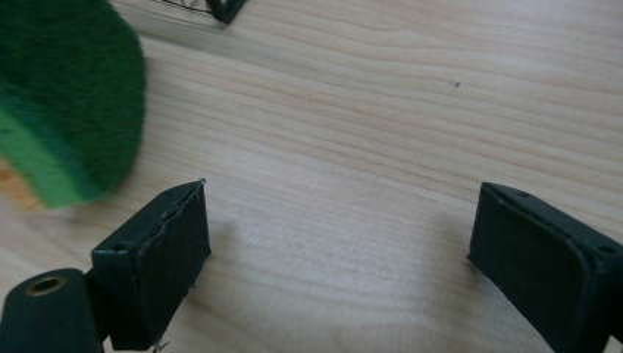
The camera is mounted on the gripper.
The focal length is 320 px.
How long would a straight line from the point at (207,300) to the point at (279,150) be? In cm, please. 5.6 centimeters
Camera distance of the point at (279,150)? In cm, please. 12.0 centimeters
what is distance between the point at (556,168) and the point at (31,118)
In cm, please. 16.4 centimeters
